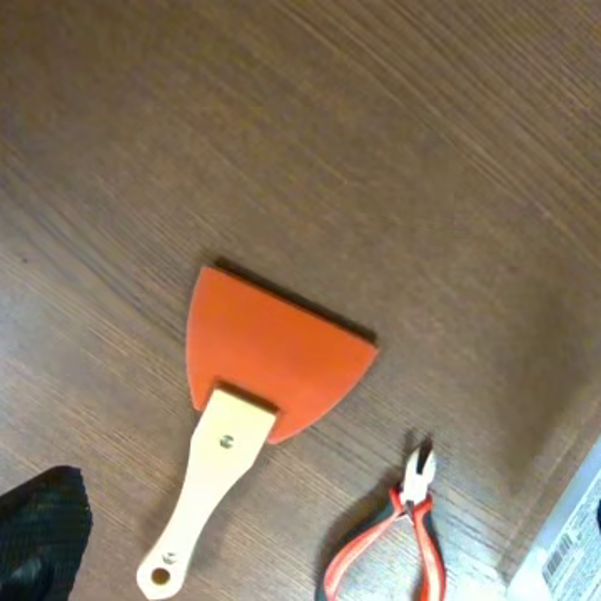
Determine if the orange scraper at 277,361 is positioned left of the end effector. Yes
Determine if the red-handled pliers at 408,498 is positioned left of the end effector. No
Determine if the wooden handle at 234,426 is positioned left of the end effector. Yes
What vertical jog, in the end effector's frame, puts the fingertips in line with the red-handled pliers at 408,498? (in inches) It's 5.9 inches down in the gripper's frame.
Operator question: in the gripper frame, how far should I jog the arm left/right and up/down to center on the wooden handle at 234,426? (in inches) It's 2.3 inches left and 4.2 inches down.
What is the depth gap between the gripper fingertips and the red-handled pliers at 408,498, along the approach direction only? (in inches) The red-handled pliers at 408,498: 5.7 inches.
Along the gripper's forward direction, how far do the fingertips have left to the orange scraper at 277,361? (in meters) 0.164 meters more.
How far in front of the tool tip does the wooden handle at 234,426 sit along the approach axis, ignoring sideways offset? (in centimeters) 14.8 centimeters.
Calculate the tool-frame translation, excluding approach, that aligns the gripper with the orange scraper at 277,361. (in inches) Go 1.4 inches left and 3.0 inches down.
